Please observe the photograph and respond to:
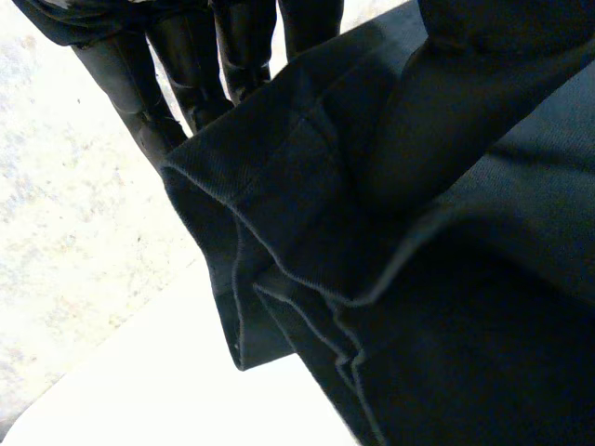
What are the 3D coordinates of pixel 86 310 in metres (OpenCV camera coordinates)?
(-0.352, 0.141, 0.603)

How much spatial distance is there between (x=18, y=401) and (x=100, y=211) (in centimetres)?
33.3

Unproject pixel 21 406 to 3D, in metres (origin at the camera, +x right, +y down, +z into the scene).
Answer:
(-0.445, 0.291, 0.583)

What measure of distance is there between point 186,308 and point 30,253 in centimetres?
24.4

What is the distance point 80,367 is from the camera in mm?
601

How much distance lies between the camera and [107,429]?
0.472m

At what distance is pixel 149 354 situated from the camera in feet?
1.816

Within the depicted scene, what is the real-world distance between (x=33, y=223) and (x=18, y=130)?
13.3 cm

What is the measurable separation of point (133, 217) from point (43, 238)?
0.130 metres

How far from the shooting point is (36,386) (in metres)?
0.589

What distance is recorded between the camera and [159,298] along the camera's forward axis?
648mm

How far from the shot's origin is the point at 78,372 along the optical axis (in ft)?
1.951

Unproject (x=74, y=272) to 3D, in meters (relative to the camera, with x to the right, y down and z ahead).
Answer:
(-0.358, 0.075, 0.580)

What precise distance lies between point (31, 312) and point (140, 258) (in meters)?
0.175

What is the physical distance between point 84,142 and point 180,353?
348 millimetres

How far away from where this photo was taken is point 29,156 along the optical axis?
0.513m

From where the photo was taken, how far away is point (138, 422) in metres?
0.462

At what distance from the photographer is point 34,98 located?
501mm
